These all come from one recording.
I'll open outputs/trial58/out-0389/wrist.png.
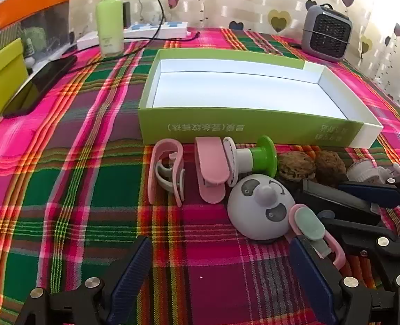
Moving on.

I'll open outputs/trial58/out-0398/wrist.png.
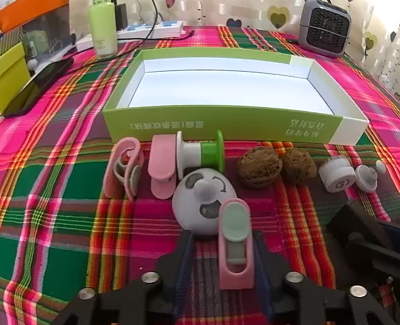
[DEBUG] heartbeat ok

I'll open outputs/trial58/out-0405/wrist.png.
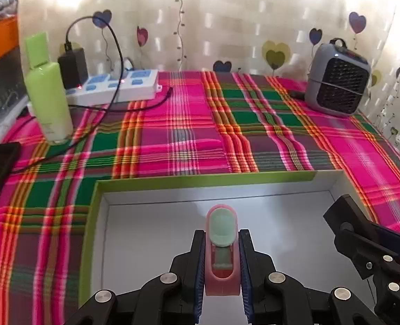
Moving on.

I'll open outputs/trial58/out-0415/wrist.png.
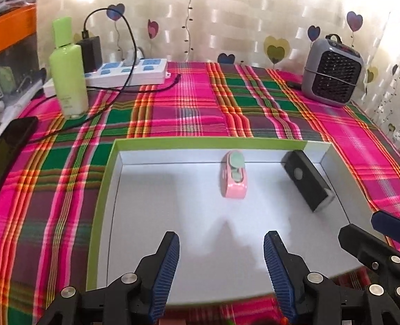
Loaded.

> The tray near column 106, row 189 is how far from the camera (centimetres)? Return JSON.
{"answer_cm": 16.5}
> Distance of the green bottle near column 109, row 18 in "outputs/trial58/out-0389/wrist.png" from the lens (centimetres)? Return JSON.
{"answer_cm": 27.7}
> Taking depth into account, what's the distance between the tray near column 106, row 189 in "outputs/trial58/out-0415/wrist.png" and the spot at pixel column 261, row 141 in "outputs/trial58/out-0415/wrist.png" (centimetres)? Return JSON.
{"answer_cm": 15.3}
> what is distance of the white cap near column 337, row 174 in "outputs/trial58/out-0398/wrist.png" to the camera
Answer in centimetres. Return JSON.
{"answer_cm": 13.0}
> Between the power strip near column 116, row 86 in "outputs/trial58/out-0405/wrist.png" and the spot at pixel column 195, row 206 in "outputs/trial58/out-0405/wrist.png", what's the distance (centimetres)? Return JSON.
{"answer_cm": 24.1}
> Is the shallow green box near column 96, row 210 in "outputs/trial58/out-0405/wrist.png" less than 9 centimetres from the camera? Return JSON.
{"answer": false}
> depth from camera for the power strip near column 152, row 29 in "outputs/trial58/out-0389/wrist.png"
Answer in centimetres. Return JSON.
{"answer_cm": 38.0}
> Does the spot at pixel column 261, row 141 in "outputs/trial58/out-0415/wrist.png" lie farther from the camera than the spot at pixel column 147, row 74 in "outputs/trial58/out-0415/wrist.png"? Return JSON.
{"answer": false}
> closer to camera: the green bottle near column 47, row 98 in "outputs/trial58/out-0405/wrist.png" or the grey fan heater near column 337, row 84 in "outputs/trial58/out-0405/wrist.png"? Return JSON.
{"answer": "green bottle"}
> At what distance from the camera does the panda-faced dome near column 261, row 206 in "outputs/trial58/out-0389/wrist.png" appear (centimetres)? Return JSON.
{"answer_cm": 11.8}
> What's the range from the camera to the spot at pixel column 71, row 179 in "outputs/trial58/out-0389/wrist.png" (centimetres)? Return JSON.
{"answer_cm": 14.9}
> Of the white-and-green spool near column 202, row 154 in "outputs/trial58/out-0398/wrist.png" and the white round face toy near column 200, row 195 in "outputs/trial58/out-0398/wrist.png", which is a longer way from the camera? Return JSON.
{"answer": "white-and-green spool"}
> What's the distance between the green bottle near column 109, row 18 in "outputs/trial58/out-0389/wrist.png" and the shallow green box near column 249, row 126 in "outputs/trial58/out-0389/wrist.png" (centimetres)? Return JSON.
{"answer_cm": 31.0}
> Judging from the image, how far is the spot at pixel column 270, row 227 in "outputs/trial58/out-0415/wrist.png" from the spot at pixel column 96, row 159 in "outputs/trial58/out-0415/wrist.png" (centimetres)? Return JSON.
{"answer_cm": 19.6}
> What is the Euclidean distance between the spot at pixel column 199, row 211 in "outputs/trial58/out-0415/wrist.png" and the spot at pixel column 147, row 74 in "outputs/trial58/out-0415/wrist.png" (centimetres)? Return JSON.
{"answer_cm": 26.7}
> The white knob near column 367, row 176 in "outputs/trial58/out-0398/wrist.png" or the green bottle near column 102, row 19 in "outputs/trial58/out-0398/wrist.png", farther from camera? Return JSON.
{"answer": "green bottle"}
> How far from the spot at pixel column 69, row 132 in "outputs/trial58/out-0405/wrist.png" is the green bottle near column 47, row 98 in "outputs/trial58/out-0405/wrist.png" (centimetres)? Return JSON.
{"answer_cm": 6.3}
